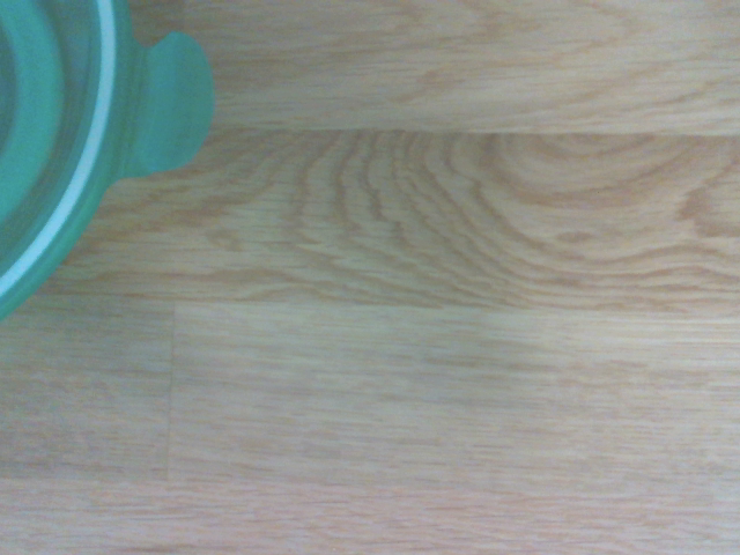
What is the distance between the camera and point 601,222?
206 millimetres

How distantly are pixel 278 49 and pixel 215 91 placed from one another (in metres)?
0.023

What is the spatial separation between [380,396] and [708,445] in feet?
0.311

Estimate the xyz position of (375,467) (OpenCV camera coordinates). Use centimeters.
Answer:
(0.1, 5.7, 20.5)

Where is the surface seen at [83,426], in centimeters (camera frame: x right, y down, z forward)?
(-8.4, 4.5, 20.7)

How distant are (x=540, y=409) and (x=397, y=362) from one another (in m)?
0.044

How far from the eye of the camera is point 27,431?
20.7 cm

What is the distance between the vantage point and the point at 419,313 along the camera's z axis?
20.6 centimetres

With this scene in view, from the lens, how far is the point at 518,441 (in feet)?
0.670

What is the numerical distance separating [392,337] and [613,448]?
0.233 feet

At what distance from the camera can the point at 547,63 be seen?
0.684 ft

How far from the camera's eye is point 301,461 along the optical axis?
0.205 metres

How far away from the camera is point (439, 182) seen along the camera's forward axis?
208 millimetres

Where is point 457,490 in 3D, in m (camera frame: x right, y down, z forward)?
(0.025, 0.064, 0.204)

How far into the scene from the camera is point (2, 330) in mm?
208

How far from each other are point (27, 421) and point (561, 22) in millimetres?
196

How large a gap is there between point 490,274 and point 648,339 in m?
0.049

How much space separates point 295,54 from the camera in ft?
0.689
